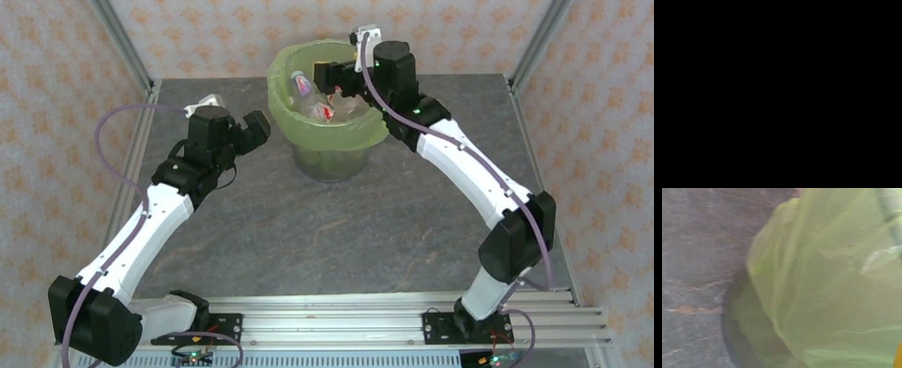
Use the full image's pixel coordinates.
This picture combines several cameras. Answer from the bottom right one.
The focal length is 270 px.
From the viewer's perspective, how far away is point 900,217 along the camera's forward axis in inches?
5.27

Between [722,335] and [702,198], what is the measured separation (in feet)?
0.715

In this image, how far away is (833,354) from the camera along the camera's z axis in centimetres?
17.6

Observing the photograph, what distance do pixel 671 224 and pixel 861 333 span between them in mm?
311

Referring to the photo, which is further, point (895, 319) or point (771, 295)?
point (771, 295)

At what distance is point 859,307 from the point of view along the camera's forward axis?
14.3 centimetres

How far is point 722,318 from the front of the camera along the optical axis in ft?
1.183

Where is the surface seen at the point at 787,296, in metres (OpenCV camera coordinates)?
(0.004, 0.014, 0.210)

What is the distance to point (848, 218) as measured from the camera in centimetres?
15.0

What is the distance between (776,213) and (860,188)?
16.1 centimetres

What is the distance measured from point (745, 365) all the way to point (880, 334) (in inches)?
8.93

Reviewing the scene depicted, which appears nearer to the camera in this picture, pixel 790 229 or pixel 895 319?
pixel 895 319

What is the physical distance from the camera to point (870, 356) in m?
0.153

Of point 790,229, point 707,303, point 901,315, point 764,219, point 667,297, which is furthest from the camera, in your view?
point 764,219

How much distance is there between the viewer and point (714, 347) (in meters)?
0.342

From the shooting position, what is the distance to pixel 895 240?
0.133 m

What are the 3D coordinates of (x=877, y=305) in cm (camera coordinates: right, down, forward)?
(4.6, 1.3, 13.6)
